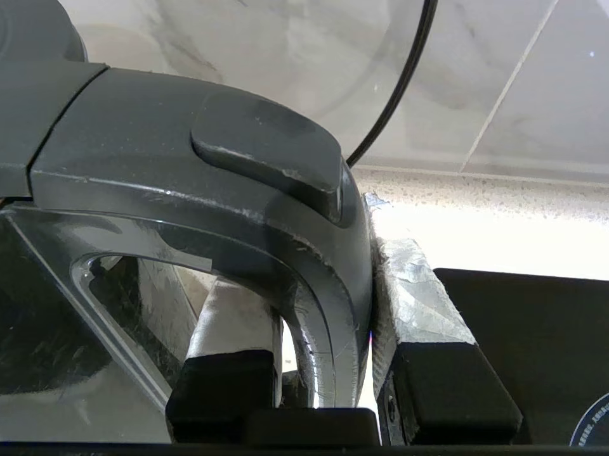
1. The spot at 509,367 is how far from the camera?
310 mm
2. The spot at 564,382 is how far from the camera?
308 mm
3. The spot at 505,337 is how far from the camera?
325 mm
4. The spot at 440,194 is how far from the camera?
420 mm
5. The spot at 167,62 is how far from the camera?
444 mm
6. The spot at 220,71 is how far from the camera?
425 mm
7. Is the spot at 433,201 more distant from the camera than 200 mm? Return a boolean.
true
